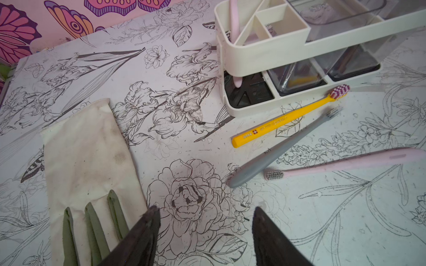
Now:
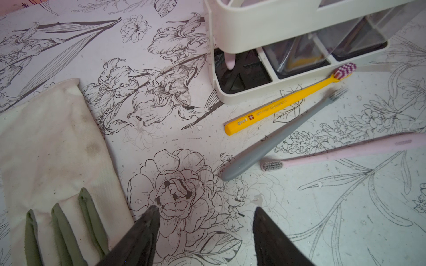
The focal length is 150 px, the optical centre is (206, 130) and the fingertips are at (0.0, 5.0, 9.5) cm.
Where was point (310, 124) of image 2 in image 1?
[309, 139]
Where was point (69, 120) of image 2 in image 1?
[101, 133]
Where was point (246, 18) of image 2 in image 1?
[248, 52]
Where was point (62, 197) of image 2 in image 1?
[94, 197]
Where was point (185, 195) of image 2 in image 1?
[197, 199]
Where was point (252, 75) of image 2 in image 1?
[257, 93]
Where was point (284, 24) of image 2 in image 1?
[278, 56]
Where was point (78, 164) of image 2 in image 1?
[107, 170]
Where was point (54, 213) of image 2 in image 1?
[87, 211]
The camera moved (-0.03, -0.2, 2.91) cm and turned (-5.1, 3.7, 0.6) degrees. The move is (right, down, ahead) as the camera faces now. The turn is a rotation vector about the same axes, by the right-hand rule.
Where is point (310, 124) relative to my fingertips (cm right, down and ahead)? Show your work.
Match in image 1: (309, 139)
Lens distortion: small
Without the rotation = (309, 139) rotated by (5.1, -3.7, -0.6) degrees = (295, 125)
Shift in x = 295 - 310 = -15 px
Pixels from centre = 295 - 206 = 89 px
Depth = (focal length * move right - pixels from centre * move ahead) / shift = (150 * (-0.03) - 89 * 2.91) / (-15) = (-4.5 - 258.99) / (-15) = -263.49 / (-15) = 17.6 cm
Right of the camera = (x - centre x) * depth / focal length = (310 - 206) * 17.6 / 150 = 12.2 cm
Down from the camera = (y - centre y) * depth / focal length = (124 - 130) * 17.6 / 150 = -0.7 cm
Offset = (right, down, depth) - fingertips = (12.2, -0.7, 17.6) - (0.0, 5.0, 9.5) = (12.2, -5.7, 8.1) cm
Between the fingers? no
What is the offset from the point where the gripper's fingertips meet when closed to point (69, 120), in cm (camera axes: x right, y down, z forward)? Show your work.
Match in image 1: (101, 133)
Lens distortion: small
Without the rotation = (101, 133) rotated by (5.1, -3.7, -0.6) degrees = (86, 121)
Shift in x = 86 - 69 = 17 px
Pixels from centre = 86 - 206 = -120 px
Depth = (focal length * move right - pixels from centre * move ahead) / shift = (150 * (-0.03) - (-120) * 2.91) / 17 = (-4.5 - (-349.2)) / 17 = 344.7 / 17 = 20.3 cm
Right of the camera ~ -18.5 cm
Down from the camera ~ -1.2 cm
Offset = (right, down, depth) - fingertips = (-18.5, -1.2, 20.3) - (0.0, 5.0, 9.5) = (-18.5, -6.2, 10.8) cm
Between the fingers? no
